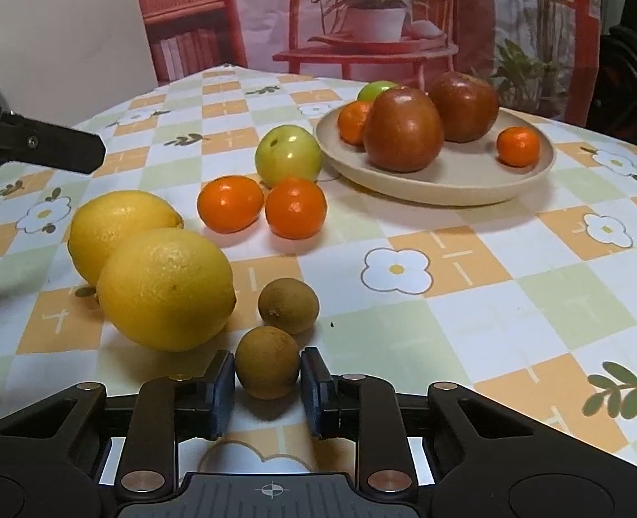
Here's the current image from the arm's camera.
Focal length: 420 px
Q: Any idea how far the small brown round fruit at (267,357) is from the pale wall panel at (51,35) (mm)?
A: Close to 1339 mm.
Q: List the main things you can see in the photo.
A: Various fruits, a plate, a patterned tablecloth, a gripper
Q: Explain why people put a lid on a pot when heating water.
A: A lid traps heat, so the water boils faster and uses less energy.
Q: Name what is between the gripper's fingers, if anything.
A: A small brown round fruit
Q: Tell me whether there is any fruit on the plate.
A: Yes, there is fruit on the plate.
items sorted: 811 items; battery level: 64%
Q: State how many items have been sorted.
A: 811 items
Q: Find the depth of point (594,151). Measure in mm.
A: It's about 347 mm away.
